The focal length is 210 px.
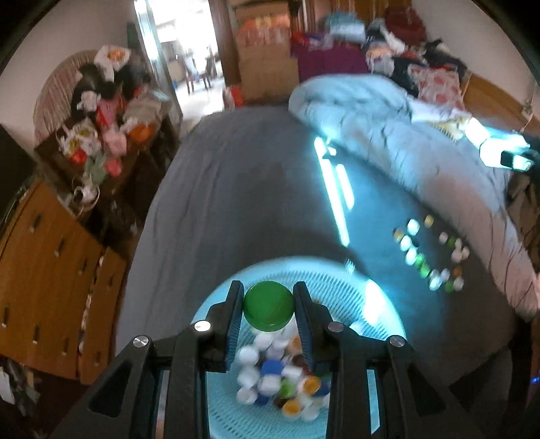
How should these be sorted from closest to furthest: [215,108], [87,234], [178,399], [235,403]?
[178,399] < [235,403] < [87,234] < [215,108]

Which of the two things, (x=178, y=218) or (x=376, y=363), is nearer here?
(x=376, y=363)

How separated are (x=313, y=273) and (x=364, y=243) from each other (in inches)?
8.75

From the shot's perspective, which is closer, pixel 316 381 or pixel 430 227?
pixel 316 381

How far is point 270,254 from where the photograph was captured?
1.608 feet

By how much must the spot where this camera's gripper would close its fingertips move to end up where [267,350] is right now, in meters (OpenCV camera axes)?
(0.002, 0.178, 0.203)

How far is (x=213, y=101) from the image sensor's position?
289.1 centimetres

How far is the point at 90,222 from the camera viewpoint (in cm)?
88.7

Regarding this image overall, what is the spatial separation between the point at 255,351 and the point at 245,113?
1103mm

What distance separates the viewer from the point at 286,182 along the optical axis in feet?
2.098

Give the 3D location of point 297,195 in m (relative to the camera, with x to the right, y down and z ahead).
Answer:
(0.093, -0.113, 0.605)

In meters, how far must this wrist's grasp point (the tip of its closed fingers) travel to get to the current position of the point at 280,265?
0.224

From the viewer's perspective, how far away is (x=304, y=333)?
8.6 cm

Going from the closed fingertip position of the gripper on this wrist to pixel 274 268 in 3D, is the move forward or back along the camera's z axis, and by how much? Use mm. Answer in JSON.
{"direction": "forward", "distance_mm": 220}

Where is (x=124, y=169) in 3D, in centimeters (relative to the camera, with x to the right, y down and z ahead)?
(-89.0, -40.3, 103.5)

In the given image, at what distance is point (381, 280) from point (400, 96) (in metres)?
0.912

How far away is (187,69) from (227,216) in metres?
4.719

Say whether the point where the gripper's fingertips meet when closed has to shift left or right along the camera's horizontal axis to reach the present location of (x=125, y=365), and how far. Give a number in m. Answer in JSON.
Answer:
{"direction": "left", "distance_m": 0.052}

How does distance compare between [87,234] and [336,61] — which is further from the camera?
[336,61]

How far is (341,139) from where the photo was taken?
2.407ft

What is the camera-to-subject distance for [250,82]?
1259mm

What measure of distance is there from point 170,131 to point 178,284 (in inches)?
69.34

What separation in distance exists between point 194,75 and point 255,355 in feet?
16.585

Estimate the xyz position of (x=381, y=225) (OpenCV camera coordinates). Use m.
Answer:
(0.322, -0.023, 0.518)

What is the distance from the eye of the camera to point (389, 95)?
2.286 ft

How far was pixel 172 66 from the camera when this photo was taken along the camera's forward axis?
3057 millimetres

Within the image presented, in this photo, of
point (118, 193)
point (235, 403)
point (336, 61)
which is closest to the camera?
point (235, 403)
